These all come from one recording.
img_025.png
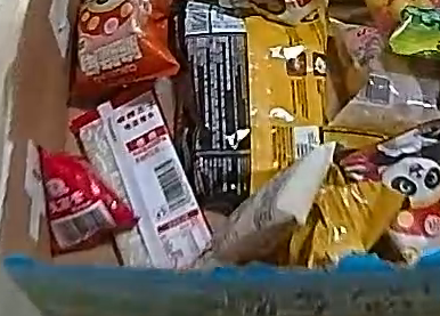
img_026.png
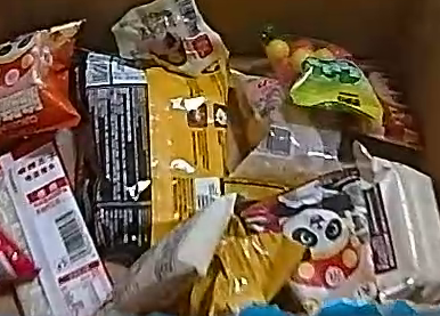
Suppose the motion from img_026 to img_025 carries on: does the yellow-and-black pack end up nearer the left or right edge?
right
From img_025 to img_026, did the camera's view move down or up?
up
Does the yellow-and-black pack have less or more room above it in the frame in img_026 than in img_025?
more
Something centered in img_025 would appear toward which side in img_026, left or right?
left
